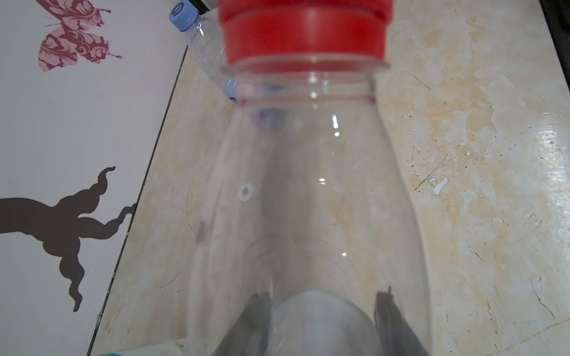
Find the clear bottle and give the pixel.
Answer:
[312, 204]

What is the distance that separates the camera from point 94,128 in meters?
0.566

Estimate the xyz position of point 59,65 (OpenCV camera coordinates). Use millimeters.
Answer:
(-419, -200, 527)

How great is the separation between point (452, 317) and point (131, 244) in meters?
0.545

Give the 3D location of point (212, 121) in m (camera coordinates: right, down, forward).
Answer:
(-0.140, -0.108, 0.529)

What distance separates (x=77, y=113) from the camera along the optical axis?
54.5 cm

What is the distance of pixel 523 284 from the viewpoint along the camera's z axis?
0.683ft

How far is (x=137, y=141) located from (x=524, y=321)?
0.715 meters

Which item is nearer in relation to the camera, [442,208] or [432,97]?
[442,208]

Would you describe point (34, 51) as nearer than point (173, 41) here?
Yes

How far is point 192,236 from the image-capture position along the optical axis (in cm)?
45.4

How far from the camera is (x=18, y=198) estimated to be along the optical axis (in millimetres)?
480

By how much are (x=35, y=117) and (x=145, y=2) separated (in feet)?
1.181

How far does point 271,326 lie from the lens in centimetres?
8.1

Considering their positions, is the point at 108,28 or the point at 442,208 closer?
the point at 442,208

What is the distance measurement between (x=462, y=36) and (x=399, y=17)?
10.2 cm

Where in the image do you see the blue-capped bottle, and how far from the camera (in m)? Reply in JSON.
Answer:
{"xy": [193, 34], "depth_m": 0.320}

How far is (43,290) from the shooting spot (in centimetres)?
49.7

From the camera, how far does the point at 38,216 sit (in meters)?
0.498
